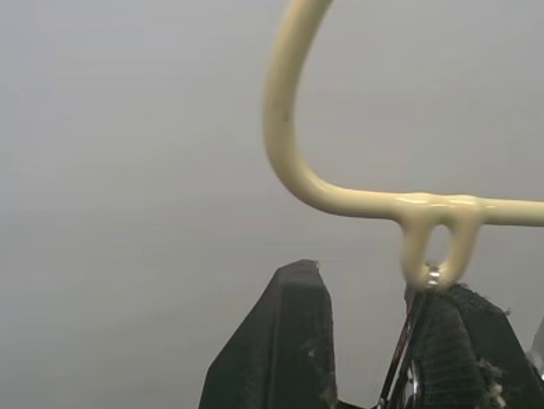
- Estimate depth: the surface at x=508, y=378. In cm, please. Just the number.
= 6.6
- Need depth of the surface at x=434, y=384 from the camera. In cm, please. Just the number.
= 7.9
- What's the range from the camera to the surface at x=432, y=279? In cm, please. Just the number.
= 9.3
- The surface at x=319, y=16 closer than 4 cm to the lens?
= Nope
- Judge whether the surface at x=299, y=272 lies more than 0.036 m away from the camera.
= Yep
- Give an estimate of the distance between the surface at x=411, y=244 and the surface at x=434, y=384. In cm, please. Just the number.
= 2.5
